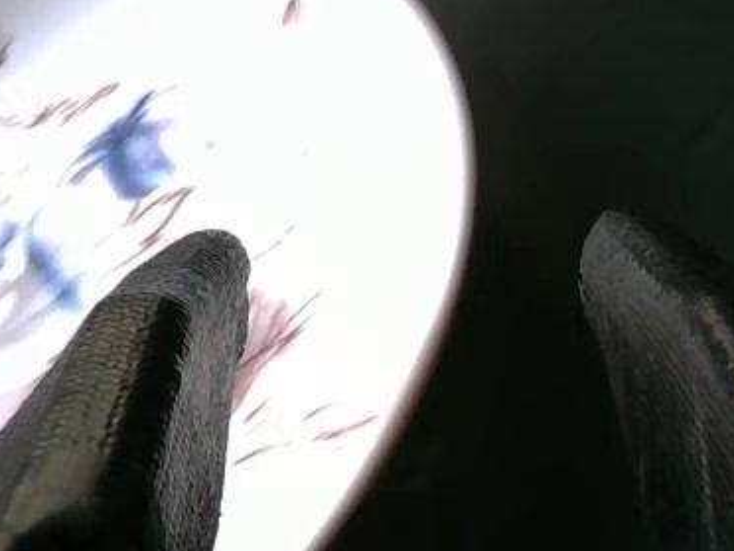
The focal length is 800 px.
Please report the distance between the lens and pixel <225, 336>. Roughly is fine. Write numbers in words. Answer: ninety-three millimetres
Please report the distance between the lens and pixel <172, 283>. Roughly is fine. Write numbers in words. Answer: eighty-two millimetres
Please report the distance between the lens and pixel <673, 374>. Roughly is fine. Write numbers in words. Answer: seventy-nine millimetres
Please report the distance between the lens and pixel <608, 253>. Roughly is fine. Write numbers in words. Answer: ninety-eight millimetres
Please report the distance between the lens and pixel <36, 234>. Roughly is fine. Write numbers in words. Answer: one hundred eighty-three millimetres
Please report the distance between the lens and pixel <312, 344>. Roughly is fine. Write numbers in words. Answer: one hundred forty-one millimetres
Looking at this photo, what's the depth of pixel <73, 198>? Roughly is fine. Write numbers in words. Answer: one hundred eighty-seven millimetres
